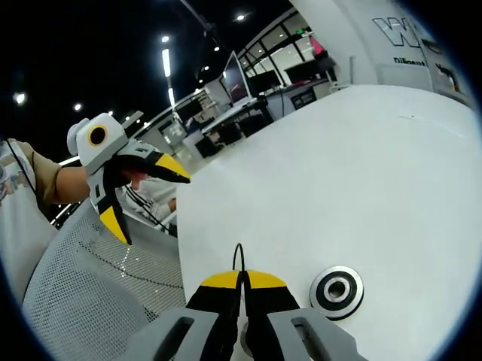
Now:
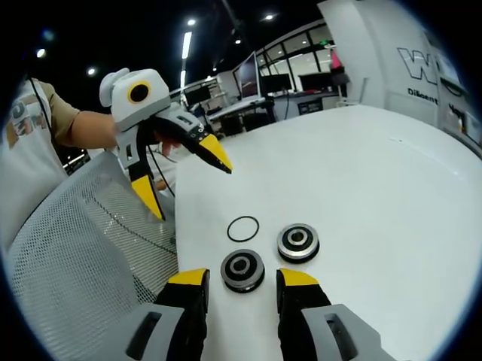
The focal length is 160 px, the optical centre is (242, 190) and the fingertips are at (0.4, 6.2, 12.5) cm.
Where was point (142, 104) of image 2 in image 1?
[103, 145]
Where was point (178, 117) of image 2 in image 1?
[136, 150]
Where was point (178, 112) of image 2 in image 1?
[136, 145]
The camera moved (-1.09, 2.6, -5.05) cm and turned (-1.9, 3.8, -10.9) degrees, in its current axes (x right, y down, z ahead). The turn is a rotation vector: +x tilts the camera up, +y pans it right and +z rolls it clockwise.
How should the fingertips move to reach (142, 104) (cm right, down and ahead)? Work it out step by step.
In image 1: (103, 145)
Lens distortion: too large to triangulate
Depth ≈ 13.8 cm
Right of the camera ≈ -11.6 cm
Down from the camera ≈ -10.1 cm
From the fingertips = (right, down, depth) − fingertips = (-11.6, -10.1, 13.8) − (0.4, 6.2, 12.5) = (-12.0, -16.3, 1.3) cm
If I closed now, would that point be between the fingertips? no
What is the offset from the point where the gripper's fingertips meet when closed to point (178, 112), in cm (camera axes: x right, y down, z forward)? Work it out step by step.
In image 1: (136, 145)
Lens distortion: too large to triangulate
Depth ≈ 17.5 cm
Right of the camera ≈ -8.2 cm
Down from the camera ≈ -10.1 cm
From the fingertips = (right, down, depth) − fingertips = (-8.2, -10.1, 17.5) − (0.4, 6.2, 12.5) = (-8.6, -16.3, 5.0) cm
If I closed now, would that point be between the fingertips? no
